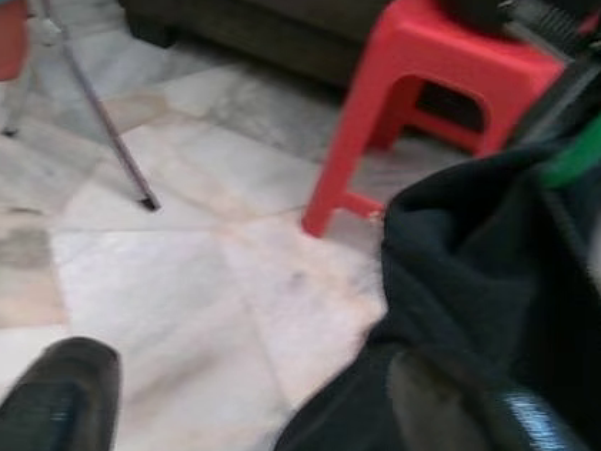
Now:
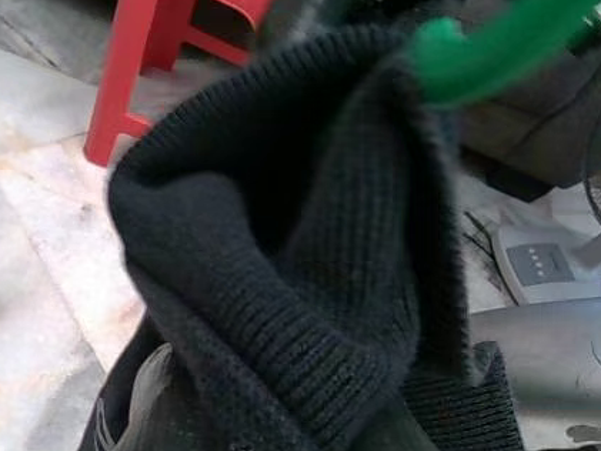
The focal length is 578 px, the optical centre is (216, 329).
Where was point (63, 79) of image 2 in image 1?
[287, 158]
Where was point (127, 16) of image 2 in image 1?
[357, 103]
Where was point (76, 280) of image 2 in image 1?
[282, 342]
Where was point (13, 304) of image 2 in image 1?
[223, 359]
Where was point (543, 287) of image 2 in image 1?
out of view
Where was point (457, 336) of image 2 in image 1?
on the gripper
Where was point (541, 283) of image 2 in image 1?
out of view
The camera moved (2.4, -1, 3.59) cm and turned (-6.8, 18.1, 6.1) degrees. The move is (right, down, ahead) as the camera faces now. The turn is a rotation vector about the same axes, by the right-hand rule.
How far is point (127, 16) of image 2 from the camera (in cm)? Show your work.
In image 1: (357, 103)
Lens distortion: small
With the camera's turn undone = (357, 103) rotated by (6.8, -18.1, -6.1) degrees = (145, 20)
Shift in x = 145 - 127 = 18 px
Pixels from centre = 145 - 216 = -71 px
Depth = (focal length * move right - pixels from centre * move ahead) / shift = (578 * 2.4 - (-71) * 3.59) / 18 = (1387.2 - (-254.89)) / 18 = 1642.09 / 18 = 91.2 cm
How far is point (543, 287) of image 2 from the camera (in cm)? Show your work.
In image 1: out of view, so can't triangulate
Estimated depth: about 127.8 cm
